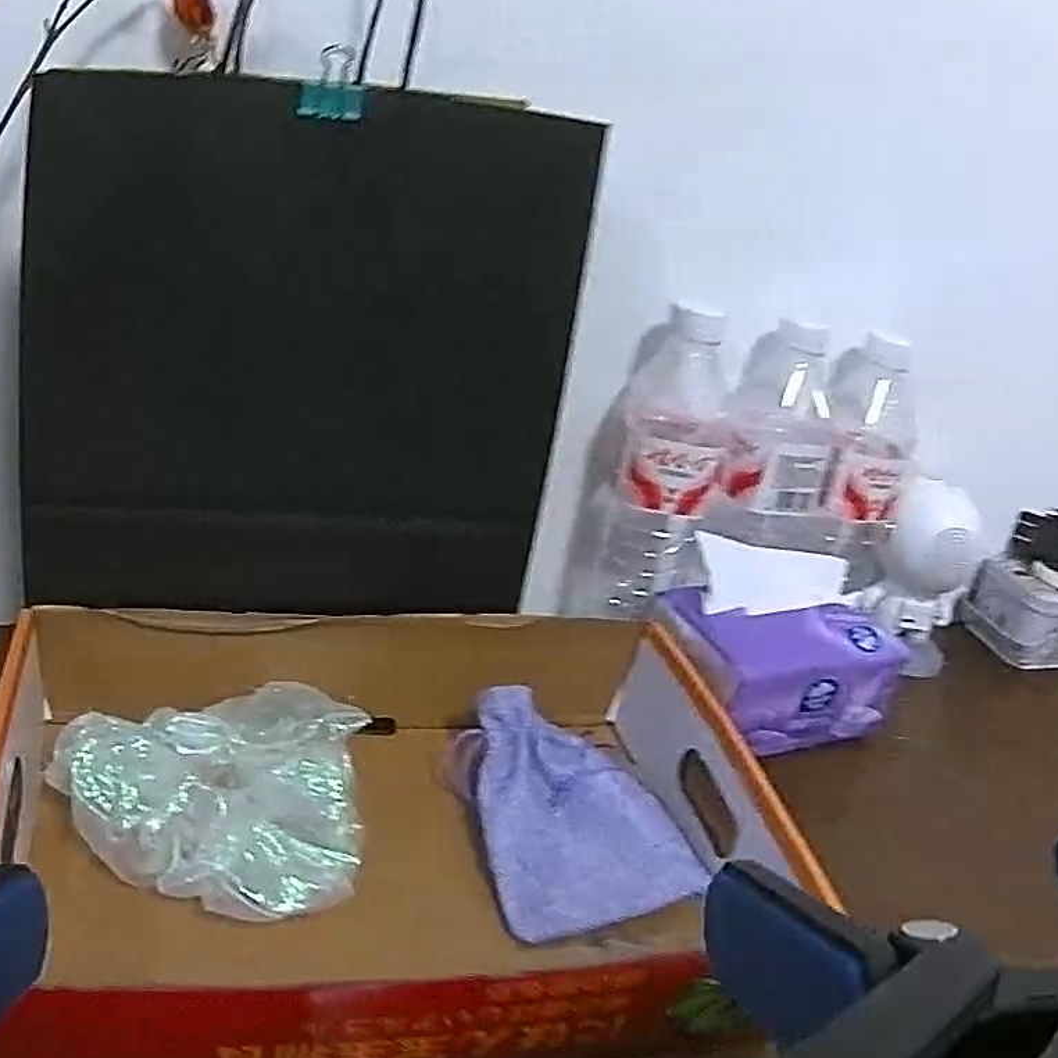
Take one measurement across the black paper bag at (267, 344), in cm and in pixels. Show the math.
Actual size ≈ 25.3 cm
Edges: (19, 335), (570, 357)
Size in pixels = √((570 - 19)² + (357 - 335)²) = 551 px
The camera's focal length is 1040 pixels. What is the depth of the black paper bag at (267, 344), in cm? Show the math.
Depth = focal length · actual size / size in pixels = 1040 · 25.3 / 551 = 47.8 cm
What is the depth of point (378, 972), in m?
0.415
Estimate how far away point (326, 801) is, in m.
0.442
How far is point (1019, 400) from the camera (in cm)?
66.9
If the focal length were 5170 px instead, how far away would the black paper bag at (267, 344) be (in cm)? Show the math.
Depth = focal length · actual size / size in pixels = 5170 · 25.3 / 551 = 237.4 cm
